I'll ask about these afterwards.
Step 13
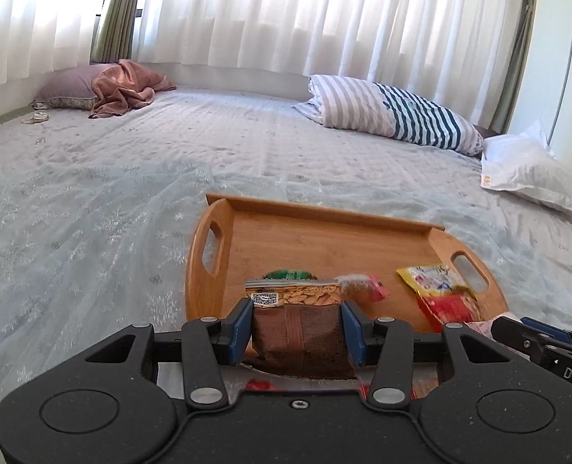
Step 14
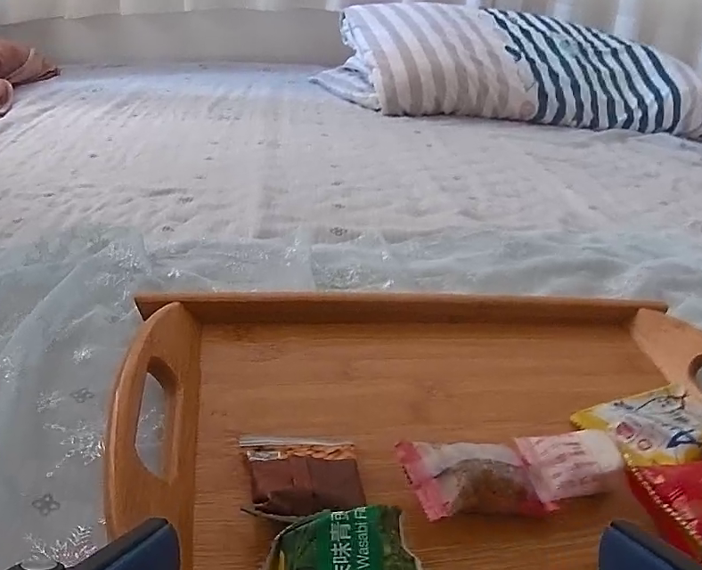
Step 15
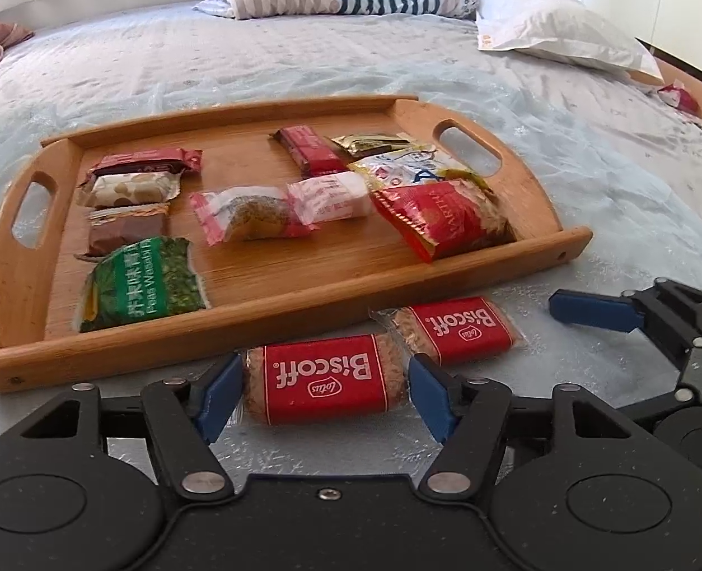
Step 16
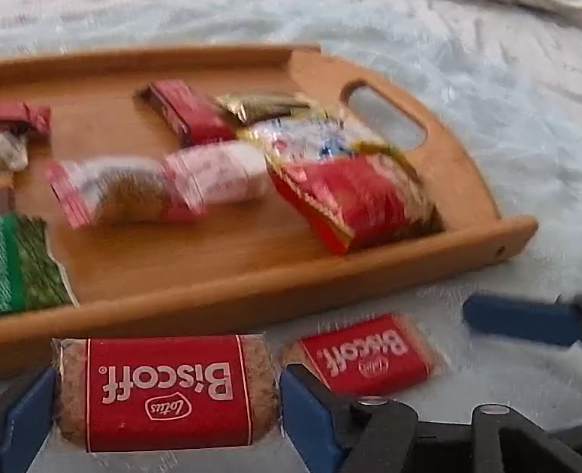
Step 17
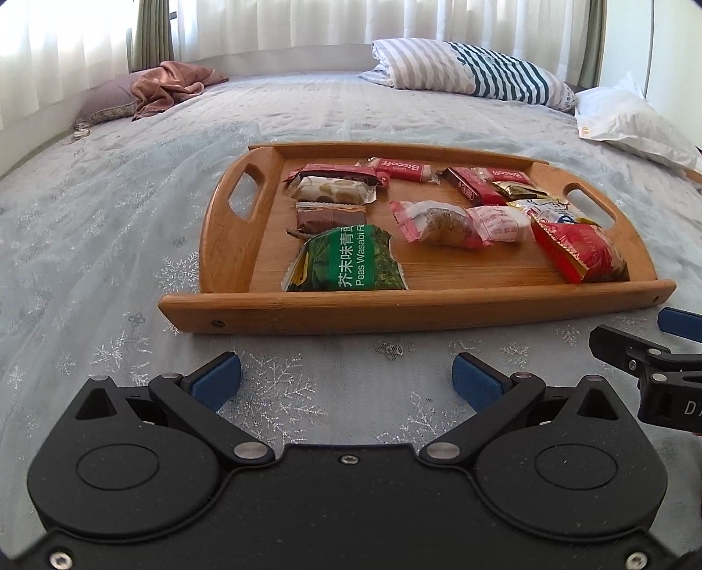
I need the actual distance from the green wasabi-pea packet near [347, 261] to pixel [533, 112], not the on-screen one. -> 42.9 inches
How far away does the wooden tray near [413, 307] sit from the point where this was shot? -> 6.3 inches
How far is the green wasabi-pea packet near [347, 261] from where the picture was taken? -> 7.1 inches
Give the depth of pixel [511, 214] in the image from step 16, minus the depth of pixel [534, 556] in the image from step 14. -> 3.3 inches
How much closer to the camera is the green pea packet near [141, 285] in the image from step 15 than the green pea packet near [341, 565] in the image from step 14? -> 2.0 inches
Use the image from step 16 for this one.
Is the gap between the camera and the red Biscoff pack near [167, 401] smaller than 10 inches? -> yes
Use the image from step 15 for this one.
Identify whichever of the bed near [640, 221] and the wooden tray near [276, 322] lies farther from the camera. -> the bed
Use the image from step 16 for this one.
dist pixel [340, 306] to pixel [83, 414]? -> 5.6 inches
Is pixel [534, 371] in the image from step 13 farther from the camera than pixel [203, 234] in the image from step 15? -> no
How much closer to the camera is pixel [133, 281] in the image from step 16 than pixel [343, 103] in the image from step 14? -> 38.9 inches
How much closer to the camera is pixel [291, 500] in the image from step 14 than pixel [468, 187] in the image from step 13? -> 23.7 inches
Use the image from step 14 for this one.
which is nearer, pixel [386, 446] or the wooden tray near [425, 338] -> pixel [386, 446]
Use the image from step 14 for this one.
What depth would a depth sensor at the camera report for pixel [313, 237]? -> 22.4 inches
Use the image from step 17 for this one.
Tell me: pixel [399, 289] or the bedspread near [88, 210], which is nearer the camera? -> pixel [399, 289]
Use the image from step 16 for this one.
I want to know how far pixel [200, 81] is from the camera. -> 15.6 inches
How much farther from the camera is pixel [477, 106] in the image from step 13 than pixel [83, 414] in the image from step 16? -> 56.7 inches
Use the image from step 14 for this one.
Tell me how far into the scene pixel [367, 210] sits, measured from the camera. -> 26.1 inches
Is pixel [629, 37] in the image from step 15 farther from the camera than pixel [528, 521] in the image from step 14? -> yes
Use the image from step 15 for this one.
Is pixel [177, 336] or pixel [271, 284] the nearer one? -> pixel [177, 336]
